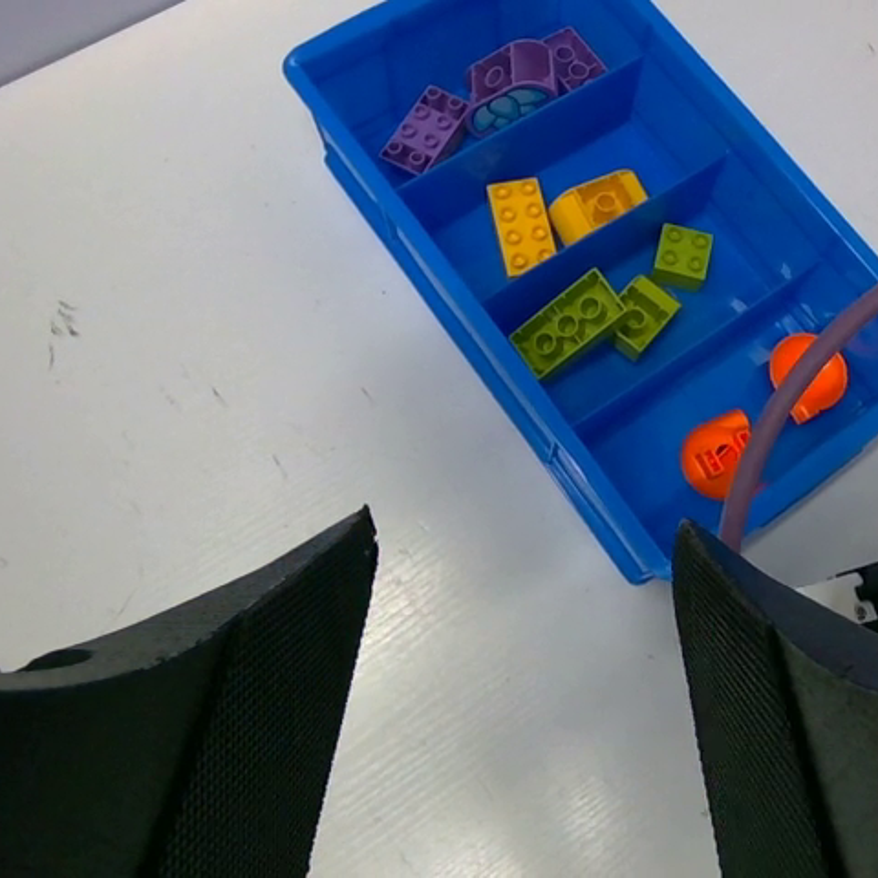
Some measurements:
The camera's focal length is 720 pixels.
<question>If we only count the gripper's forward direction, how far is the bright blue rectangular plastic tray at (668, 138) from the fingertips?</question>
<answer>14.1 in.</answer>
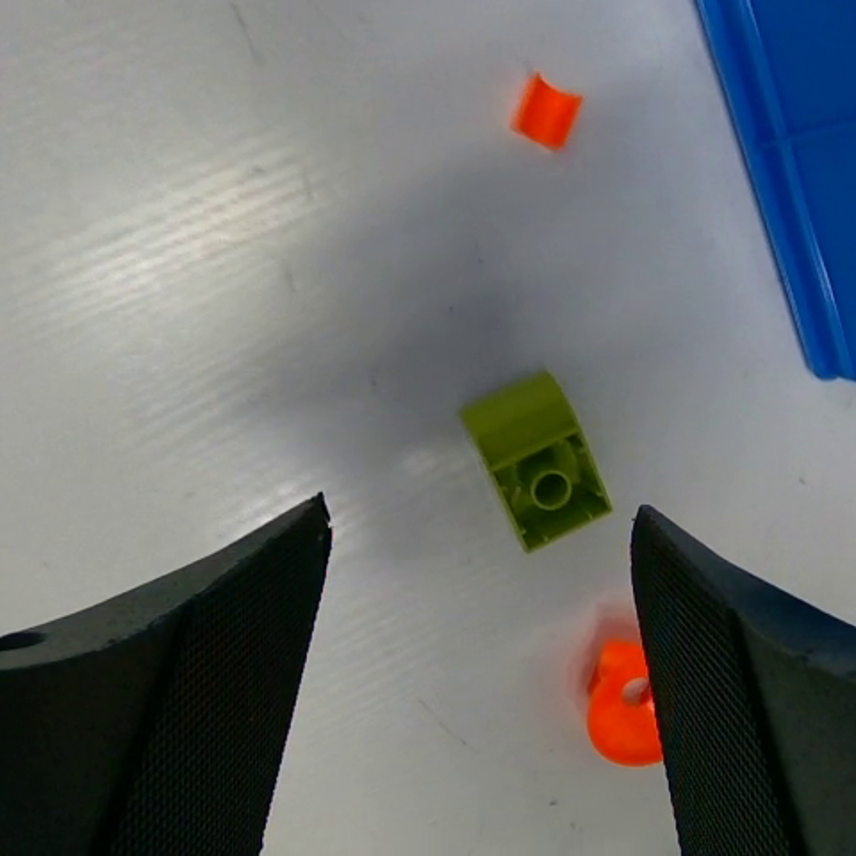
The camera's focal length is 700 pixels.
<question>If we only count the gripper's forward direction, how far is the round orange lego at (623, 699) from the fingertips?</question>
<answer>0.2 in.</answer>
